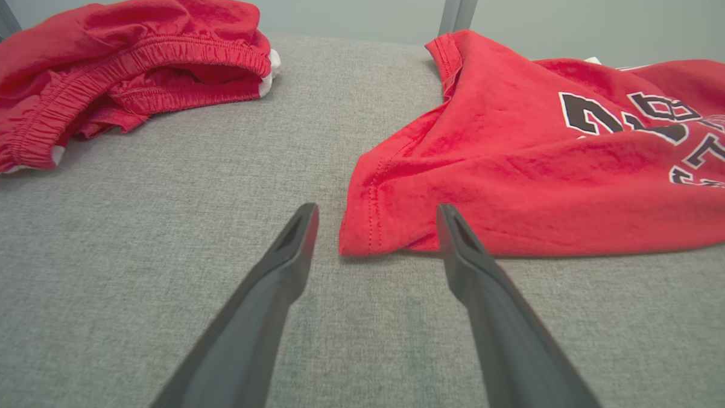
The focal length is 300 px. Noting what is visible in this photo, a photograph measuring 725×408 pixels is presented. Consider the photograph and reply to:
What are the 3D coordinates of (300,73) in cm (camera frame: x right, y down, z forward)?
(-5.8, -12.2, 27.3)

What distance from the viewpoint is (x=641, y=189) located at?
0.162 m

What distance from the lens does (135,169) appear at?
18.0cm

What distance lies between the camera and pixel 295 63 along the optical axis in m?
0.290

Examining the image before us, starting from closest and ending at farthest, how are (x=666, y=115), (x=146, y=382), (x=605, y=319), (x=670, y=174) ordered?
(x=146, y=382) → (x=605, y=319) → (x=670, y=174) → (x=666, y=115)

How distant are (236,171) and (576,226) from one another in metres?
0.198

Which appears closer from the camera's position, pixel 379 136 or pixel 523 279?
pixel 523 279

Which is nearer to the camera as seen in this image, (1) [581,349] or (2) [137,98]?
(1) [581,349]

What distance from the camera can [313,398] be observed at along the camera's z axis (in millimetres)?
117

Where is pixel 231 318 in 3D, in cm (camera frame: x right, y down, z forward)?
(-2.9, 2.6, 6.6)

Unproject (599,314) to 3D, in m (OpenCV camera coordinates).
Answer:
(0.117, 0.055, 0.141)

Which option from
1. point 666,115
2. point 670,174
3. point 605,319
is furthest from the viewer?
point 666,115

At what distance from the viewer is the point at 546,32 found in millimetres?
648

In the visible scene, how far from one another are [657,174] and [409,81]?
0.203 meters

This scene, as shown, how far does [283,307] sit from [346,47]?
329 mm

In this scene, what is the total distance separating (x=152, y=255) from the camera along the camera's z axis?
0.146 metres

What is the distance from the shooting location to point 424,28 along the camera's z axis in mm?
644

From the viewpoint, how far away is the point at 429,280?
0.147 m

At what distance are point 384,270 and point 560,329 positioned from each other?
0.088 metres

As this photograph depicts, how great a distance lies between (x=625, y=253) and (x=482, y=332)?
0.152m

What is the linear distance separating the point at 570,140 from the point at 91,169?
0.295m

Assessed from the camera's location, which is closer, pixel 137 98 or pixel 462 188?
pixel 462 188

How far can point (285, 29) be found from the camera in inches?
25.27
